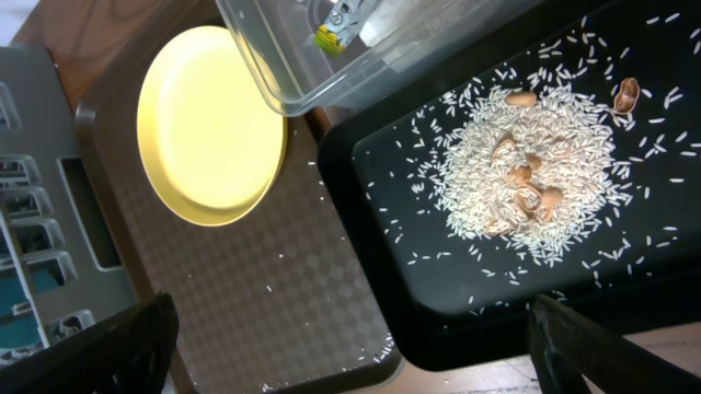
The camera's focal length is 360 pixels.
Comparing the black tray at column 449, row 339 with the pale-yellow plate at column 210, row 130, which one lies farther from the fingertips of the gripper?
the pale-yellow plate

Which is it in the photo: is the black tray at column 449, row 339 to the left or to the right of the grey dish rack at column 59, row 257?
right

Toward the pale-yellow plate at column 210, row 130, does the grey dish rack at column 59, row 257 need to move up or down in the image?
up

